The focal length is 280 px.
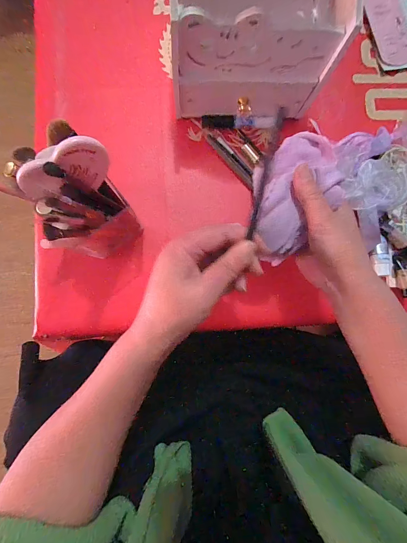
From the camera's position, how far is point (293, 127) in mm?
395

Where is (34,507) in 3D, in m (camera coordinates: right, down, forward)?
(-0.137, 0.192, 0.225)

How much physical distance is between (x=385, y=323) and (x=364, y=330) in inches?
0.79

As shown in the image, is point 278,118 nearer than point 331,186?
No

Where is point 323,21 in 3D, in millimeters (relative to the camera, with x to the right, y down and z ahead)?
(136, -284, 314)

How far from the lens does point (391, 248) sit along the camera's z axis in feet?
1.247

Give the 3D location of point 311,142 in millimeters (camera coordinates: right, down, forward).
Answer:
(118, -139, 299)

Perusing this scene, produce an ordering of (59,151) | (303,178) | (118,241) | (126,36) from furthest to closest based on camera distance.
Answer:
(126,36)
(118,241)
(303,178)
(59,151)

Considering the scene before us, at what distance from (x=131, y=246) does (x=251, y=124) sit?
0.770ft

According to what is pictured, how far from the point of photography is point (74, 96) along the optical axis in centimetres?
38.6

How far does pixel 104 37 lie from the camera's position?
0.393 m

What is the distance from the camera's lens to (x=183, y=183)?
380 millimetres

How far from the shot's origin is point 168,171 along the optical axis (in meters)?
0.382

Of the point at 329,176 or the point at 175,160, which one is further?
the point at 175,160

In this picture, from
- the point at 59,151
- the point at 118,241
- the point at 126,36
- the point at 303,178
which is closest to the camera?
the point at 59,151

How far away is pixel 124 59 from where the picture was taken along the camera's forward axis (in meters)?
0.395

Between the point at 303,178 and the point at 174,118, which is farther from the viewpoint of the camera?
the point at 174,118

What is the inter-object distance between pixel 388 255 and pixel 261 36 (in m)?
0.307

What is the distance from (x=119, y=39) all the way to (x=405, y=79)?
1.376ft

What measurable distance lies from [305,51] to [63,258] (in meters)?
0.367

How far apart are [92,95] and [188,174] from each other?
17.9 cm

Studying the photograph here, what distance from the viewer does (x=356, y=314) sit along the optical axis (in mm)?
271

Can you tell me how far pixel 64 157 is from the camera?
225mm
